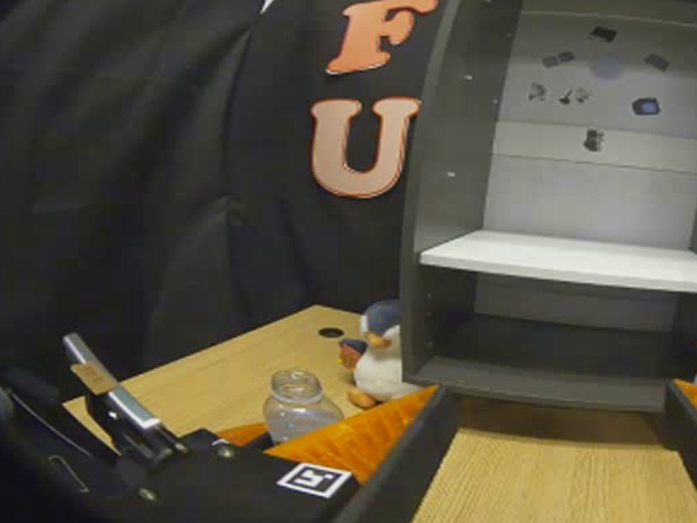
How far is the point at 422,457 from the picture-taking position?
0.116m

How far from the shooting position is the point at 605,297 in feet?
2.477

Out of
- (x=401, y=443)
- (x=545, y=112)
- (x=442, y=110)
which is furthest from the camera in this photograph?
(x=545, y=112)

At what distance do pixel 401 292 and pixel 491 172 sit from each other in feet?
1.142

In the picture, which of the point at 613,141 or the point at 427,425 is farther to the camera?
the point at 613,141

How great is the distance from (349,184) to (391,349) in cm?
58.7

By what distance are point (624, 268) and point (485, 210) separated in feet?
1.177

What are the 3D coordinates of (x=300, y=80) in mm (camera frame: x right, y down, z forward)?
(-185, -562, 1149)

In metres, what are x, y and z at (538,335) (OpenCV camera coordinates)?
(0.356, 0.170, 0.759)

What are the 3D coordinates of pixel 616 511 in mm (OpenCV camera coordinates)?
(254, 343, 347)

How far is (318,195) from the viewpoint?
117.7 centimetres

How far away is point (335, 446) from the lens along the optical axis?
4.43 inches

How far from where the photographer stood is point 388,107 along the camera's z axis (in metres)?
1.013

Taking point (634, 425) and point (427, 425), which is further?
point (634, 425)

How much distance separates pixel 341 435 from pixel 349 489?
0.032 metres

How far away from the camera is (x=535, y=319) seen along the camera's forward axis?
837 millimetres

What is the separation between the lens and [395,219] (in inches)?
41.81

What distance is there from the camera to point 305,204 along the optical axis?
1207mm

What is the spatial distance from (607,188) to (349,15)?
0.898 metres

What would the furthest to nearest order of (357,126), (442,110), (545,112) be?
1. (357,126)
2. (545,112)
3. (442,110)

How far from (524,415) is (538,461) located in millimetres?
124

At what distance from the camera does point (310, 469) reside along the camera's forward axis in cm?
9.1

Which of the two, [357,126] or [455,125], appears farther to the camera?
[357,126]
